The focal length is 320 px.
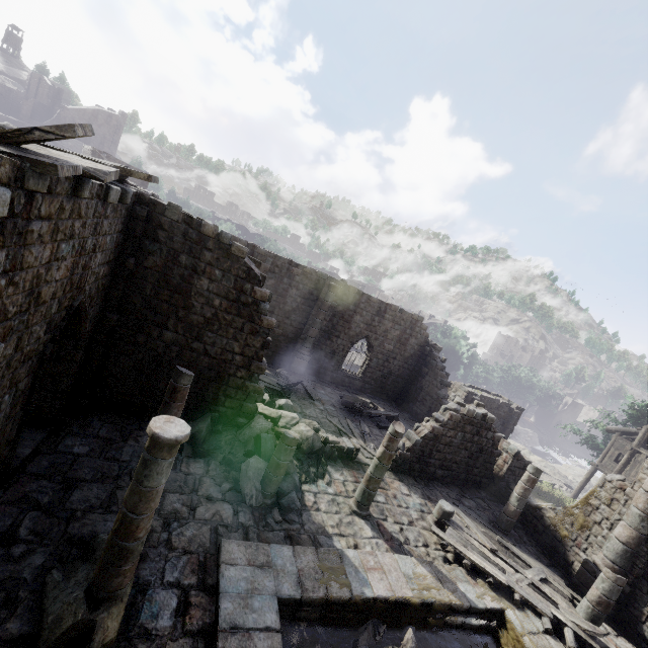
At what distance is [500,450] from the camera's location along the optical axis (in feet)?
55.6

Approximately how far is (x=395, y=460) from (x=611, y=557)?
7.95 meters

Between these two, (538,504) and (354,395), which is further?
(354,395)

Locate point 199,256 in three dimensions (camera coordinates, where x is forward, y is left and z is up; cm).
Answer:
(1029, 394, 214)

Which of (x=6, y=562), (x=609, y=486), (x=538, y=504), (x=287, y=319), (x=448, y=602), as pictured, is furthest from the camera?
(x=287, y=319)

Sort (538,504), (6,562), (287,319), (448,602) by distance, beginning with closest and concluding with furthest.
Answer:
(6,562) < (448,602) < (538,504) < (287,319)

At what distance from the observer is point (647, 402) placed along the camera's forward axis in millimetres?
32656

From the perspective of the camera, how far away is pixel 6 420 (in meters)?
6.36

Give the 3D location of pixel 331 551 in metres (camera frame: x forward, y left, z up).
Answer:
(8.67, -0.20, -6.08)

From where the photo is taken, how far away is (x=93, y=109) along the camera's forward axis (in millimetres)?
65375

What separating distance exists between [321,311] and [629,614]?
18365mm

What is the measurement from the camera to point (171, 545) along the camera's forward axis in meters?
7.41

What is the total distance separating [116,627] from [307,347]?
17084mm

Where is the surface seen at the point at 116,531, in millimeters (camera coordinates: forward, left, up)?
(5059, 3233, -3233)

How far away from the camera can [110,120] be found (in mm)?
68312

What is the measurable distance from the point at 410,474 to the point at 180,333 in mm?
11849

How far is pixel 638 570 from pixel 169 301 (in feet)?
59.7

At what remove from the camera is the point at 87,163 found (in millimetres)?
5840

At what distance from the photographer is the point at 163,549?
23.8 feet

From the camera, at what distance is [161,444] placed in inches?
189

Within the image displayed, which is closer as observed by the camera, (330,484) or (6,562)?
(6,562)

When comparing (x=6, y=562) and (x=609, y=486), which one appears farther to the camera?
(x=609, y=486)

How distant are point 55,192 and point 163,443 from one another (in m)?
4.35
